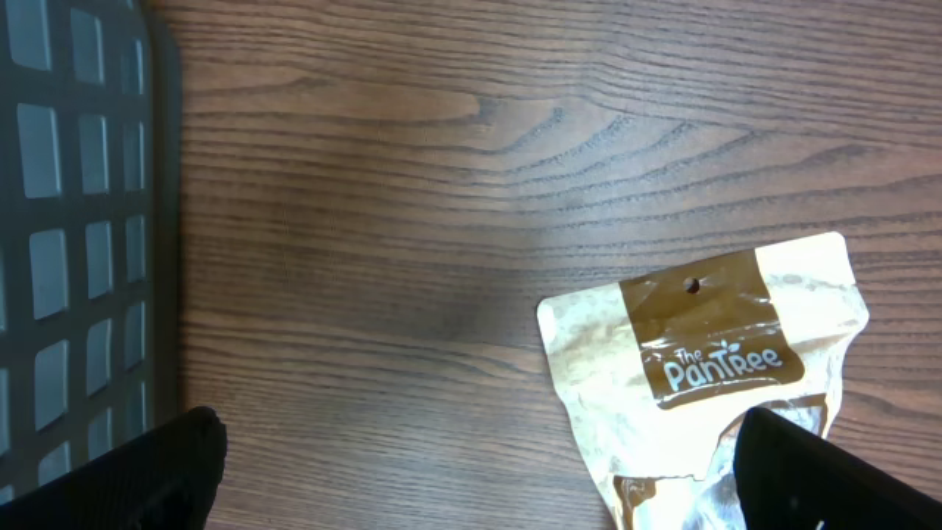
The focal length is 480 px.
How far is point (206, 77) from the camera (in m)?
0.229
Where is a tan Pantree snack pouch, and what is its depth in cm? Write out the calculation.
Location: (692, 343)
Edge pixels: (573, 431), (840, 365)
Apparent size = √((840 - 573)² + (431 - 365)²) = 275 px
Actual size ≈ 14.6 cm
Depth = focal length × actual size / apparent size = 480 × 14.6 / 275 = 25.5 cm
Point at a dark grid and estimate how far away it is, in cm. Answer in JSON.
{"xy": [47, 89], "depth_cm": 13.7}
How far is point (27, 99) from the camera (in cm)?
13.0
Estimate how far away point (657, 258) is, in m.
0.243
